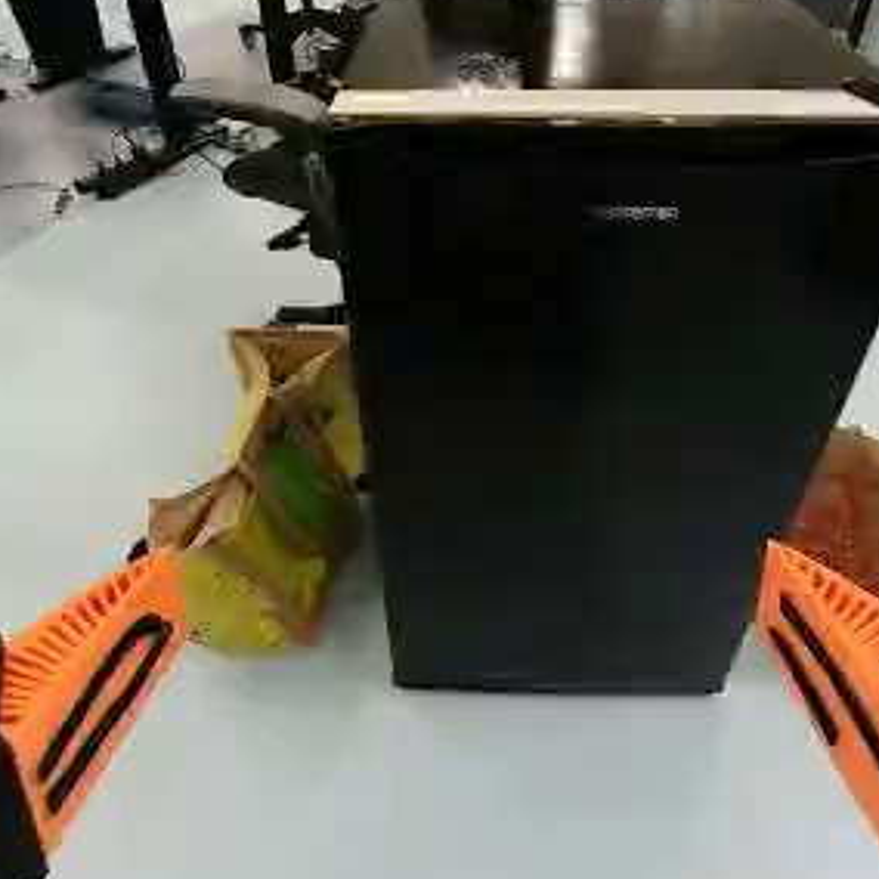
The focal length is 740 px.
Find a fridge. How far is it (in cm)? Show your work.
Pixel: (636, 410)
Edge pixels: (354, 346), (868, 346)
Span in the image = 868 − 354 = 514 px
Physical span ≈ 44.4 cm
Depth = focal length × physical span / span in the image = 740 × 44.4 / 514 = 63.9 cm
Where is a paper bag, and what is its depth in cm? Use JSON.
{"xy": [270, 527], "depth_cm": 104.2}
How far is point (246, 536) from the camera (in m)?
1.003
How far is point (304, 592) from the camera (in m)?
1.090
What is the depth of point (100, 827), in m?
0.889
